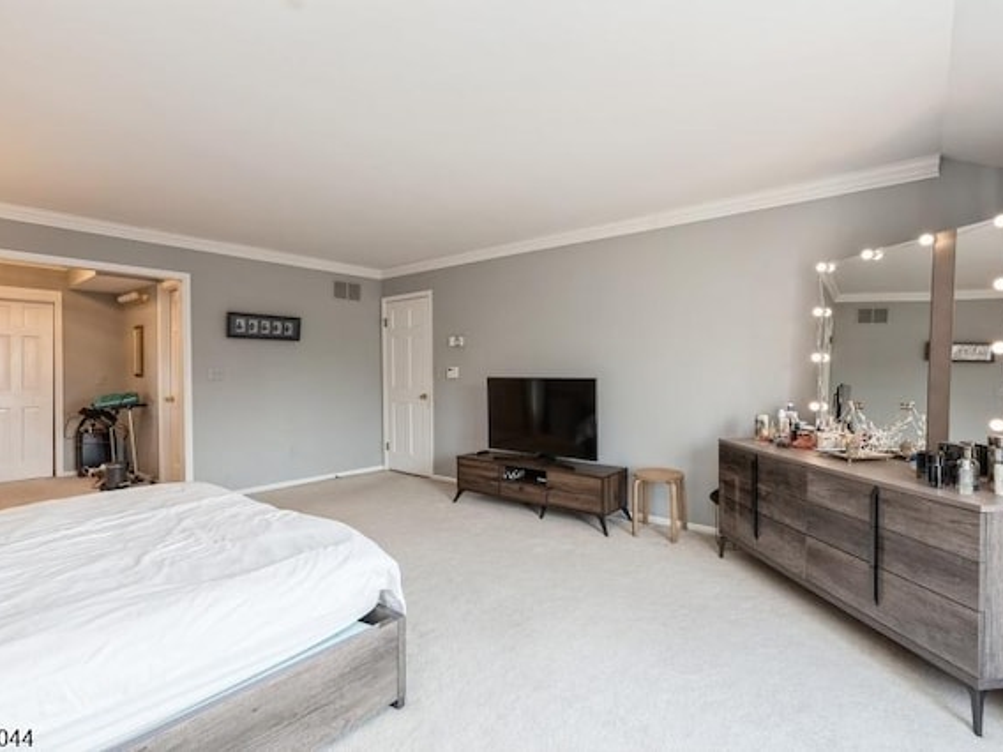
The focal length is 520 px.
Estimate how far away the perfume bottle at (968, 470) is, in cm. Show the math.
Endpoints: (967, 445), (967, 494)
True size ~ 19.6 cm
Apparent size = 494 - 445 = 49 px
Distance = focal length * true size / apparent size = 520 * 19.6 / 49 = 208.0 cm
